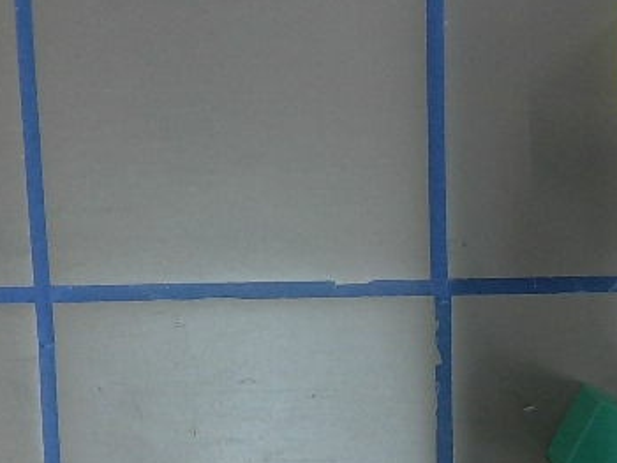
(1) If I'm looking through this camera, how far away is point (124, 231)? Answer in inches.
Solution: 19.5 inches
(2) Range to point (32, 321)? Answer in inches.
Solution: 19.8 inches
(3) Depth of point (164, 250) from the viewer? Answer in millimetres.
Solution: 491 millimetres
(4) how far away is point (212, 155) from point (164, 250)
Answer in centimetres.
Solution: 6.3 centimetres
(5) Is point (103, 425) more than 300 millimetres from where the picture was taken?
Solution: yes
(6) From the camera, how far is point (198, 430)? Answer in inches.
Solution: 19.4 inches
